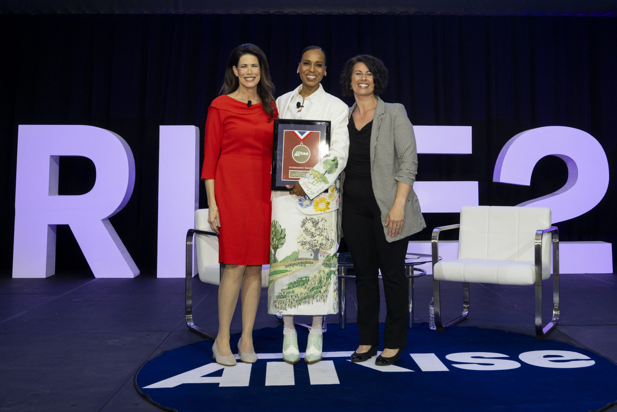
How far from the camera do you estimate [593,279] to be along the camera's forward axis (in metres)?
4.92

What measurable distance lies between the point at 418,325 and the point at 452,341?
40cm

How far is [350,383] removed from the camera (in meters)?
2.18

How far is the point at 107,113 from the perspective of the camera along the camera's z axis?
589cm

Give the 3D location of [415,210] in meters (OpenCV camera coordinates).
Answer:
(0.50, 0.02, 2.45)

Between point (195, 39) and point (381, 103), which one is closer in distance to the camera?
point (381, 103)

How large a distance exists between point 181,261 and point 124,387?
3.07m

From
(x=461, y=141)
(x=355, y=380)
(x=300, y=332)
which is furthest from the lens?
(x=461, y=141)

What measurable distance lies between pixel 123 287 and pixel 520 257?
332 cm

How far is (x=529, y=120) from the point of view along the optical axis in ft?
19.5

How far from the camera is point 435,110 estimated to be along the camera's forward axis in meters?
5.97

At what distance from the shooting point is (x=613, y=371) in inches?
90.4

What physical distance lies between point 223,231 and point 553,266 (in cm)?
201

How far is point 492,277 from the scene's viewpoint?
2977 millimetres

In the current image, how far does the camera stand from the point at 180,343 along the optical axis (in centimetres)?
286

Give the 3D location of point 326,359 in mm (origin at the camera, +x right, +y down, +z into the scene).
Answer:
(86, 734, 2510)

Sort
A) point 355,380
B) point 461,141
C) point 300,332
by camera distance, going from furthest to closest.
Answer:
point 461,141, point 300,332, point 355,380

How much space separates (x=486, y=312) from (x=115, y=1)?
454 centimetres

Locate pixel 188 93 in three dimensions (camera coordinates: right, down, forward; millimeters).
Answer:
(-1345, -1255, 5863)

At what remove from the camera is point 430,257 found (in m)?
3.32

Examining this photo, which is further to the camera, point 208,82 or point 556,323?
point 208,82

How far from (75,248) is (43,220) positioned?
0.83 meters

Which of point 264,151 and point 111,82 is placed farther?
point 111,82
